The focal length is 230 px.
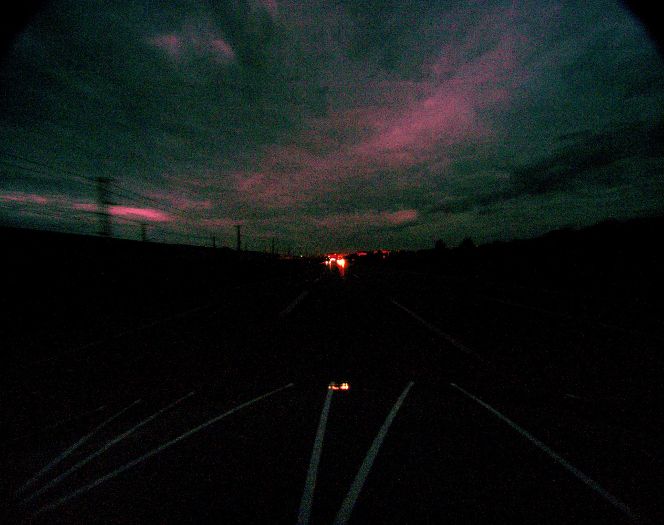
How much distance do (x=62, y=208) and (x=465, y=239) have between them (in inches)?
3066

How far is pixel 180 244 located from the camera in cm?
3215

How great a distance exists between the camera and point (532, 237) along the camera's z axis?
1928 inches

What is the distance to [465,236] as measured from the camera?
65.8 m

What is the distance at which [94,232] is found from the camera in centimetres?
3046

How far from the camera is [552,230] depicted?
140 ft

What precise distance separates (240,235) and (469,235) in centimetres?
6872

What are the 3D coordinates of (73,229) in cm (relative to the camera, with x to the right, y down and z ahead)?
(-3578, -488, 3215)

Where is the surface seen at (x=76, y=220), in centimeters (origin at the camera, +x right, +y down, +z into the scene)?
(-3525, -612, 3198)

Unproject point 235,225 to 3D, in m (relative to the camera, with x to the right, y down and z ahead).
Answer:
(-31.61, -12.66, 74.96)

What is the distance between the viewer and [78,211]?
27.6 m

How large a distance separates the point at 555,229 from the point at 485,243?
18549 mm

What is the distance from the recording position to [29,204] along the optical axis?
2314 centimetres

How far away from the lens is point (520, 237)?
181ft

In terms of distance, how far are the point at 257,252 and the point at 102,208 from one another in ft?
114

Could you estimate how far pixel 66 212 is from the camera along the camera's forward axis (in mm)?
30192
